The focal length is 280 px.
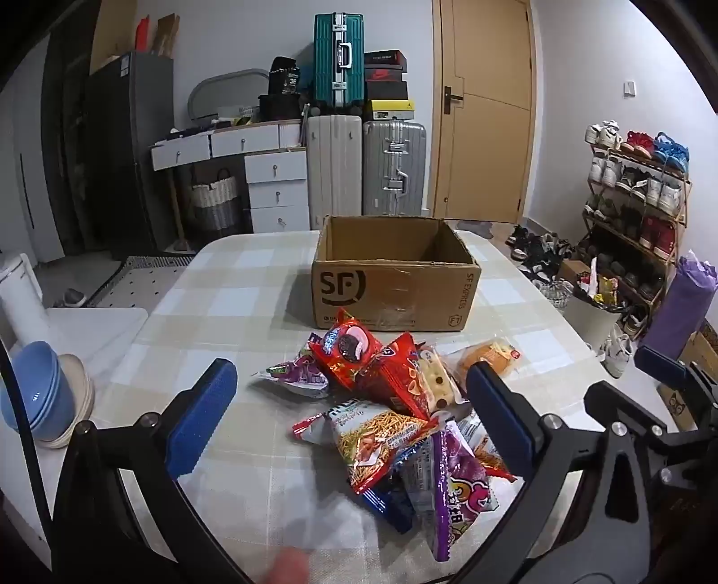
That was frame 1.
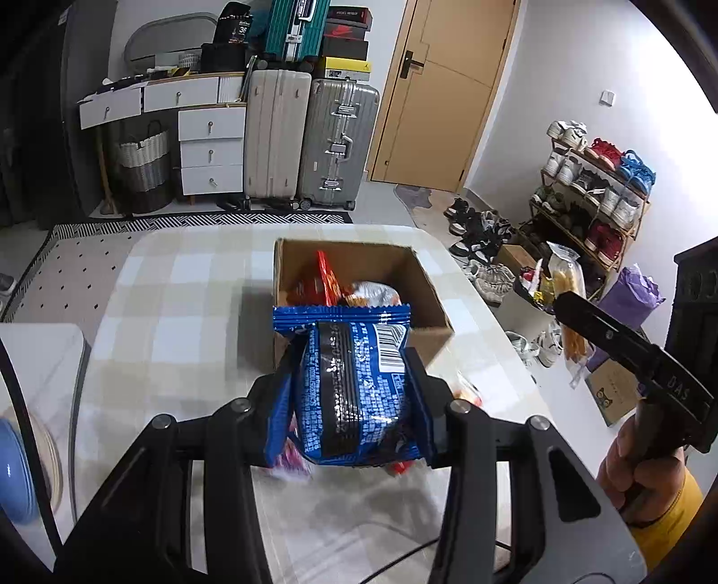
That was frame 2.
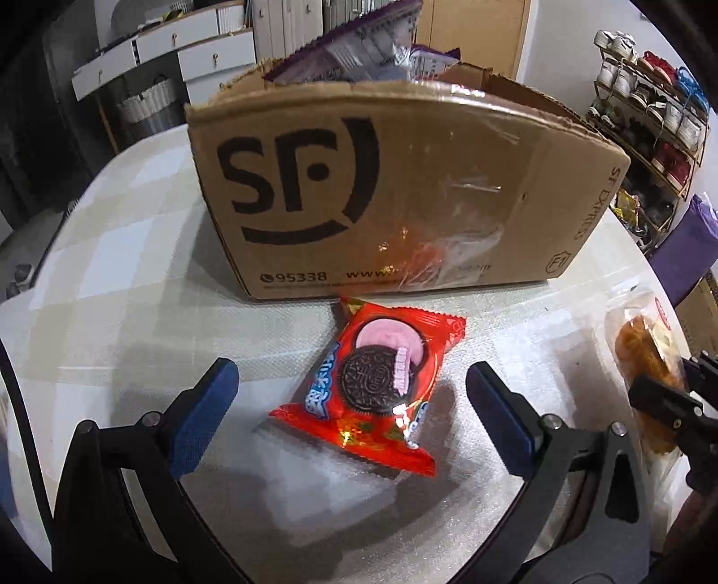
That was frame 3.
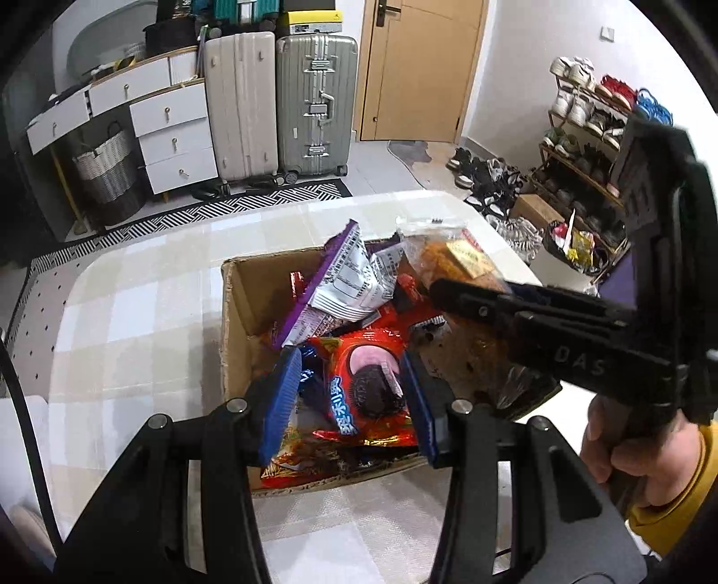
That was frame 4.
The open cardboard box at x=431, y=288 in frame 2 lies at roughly 37.4 cm from the camera.
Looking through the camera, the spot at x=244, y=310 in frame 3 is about 12.3 cm away.
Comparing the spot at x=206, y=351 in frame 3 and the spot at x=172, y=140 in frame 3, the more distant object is the spot at x=172, y=140 in frame 3.
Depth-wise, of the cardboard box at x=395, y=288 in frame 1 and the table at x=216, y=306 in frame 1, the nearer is the cardboard box.
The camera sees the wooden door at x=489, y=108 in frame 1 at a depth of 167.9 cm.
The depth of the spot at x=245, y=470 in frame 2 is 5.4 cm.
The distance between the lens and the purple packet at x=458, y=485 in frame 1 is 14.2 cm.
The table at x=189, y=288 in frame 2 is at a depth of 40.8 cm.
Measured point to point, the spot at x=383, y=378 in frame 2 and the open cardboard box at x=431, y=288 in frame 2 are 29.5 cm apart.
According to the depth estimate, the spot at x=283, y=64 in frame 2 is 99.4 cm from the camera.
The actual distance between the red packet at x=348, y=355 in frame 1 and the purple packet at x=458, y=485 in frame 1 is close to 14.8 cm.
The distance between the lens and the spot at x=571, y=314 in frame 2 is 13.4 cm.
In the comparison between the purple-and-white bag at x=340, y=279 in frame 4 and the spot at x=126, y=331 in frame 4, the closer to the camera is the purple-and-white bag at x=340, y=279 in frame 4.
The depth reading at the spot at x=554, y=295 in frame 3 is 12.9 cm.
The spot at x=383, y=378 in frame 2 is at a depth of 9.7 cm.
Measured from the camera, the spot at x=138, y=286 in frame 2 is 38.2 cm away.
